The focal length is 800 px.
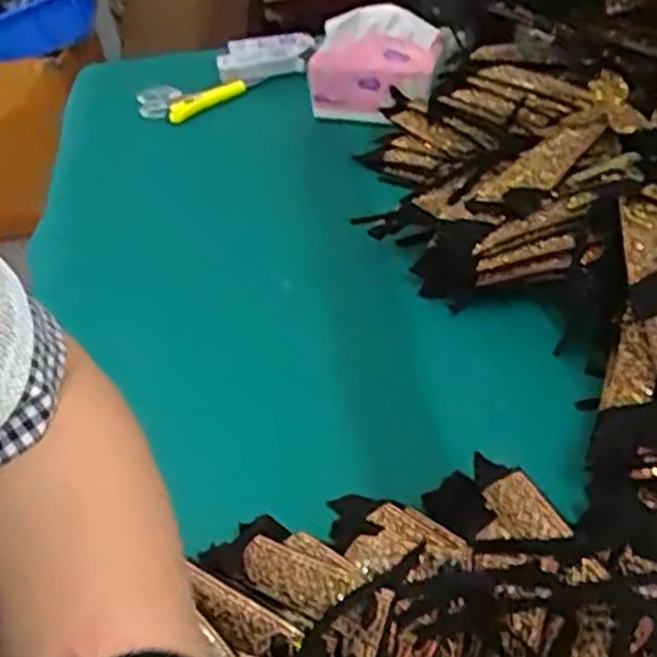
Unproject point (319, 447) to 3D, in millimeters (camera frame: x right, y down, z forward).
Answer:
(-7, 98, 654)

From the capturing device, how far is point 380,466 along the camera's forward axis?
2.052ft

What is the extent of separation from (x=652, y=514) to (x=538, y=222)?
0.849 feet

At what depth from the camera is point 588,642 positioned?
394 millimetres

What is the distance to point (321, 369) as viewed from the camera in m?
0.693

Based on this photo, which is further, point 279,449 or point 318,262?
point 318,262

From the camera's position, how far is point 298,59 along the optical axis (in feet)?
3.295

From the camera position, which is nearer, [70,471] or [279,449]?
[70,471]

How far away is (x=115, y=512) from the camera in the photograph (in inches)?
10.96

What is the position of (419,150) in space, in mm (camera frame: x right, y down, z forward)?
(95, -185, 832)

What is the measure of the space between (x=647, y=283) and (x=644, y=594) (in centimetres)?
25.6

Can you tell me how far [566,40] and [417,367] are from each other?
15.72 inches

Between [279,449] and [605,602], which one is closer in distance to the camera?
[605,602]

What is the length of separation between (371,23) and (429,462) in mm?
536

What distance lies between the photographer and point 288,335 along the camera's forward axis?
0.719m

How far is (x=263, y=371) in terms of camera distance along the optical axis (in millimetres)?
706

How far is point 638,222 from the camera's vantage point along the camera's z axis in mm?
605

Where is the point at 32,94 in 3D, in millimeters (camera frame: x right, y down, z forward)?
(-669, -529, 1821)

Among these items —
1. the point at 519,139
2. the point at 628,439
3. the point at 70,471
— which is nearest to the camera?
the point at 70,471

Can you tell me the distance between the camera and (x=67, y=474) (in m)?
0.281

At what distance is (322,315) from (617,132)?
1.007 feet

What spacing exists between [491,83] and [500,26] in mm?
83

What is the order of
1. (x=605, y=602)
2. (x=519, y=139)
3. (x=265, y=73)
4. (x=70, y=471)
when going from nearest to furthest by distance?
(x=70, y=471) < (x=605, y=602) < (x=519, y=139) < (x=265, y=73)
